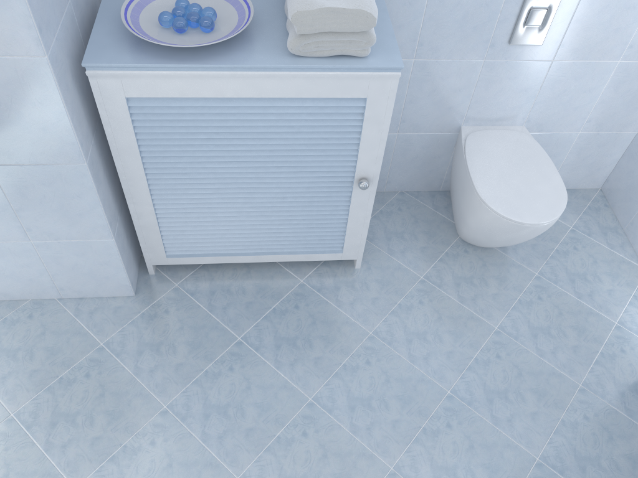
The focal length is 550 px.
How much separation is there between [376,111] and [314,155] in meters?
0.24

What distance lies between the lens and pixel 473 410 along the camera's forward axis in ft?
6.03

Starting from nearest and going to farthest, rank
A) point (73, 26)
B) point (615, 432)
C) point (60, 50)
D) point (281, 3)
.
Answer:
point (60, 50) < point (73, 26) < point (281, 3) < point (615, 432)

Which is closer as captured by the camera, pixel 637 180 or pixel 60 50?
pixel 60 50

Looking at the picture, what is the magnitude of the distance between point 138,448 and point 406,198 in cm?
144

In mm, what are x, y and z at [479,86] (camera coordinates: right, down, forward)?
(590, -562, 2032)

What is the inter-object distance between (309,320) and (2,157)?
1102 millimetres

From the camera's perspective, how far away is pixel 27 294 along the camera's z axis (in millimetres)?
1968

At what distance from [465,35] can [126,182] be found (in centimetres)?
122

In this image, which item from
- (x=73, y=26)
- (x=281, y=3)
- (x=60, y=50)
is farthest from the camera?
(x=281, y=3)

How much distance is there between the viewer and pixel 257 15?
5.12 ft

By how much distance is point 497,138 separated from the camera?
6.97ft

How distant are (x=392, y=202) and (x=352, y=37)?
1.09 meters

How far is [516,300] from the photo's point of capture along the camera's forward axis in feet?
6.97

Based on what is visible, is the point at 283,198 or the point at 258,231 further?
the point at 258,231

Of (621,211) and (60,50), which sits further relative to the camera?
(621,211)

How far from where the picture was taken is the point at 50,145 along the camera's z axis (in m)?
1.45

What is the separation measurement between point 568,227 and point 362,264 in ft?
3.05

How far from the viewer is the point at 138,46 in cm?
143

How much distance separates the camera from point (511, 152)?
2.08 metres

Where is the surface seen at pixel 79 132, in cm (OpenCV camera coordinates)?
(-63, -28, 146)

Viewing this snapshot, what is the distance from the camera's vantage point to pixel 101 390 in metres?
1.80

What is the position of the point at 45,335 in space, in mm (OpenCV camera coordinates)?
(-947, 333, 1910)
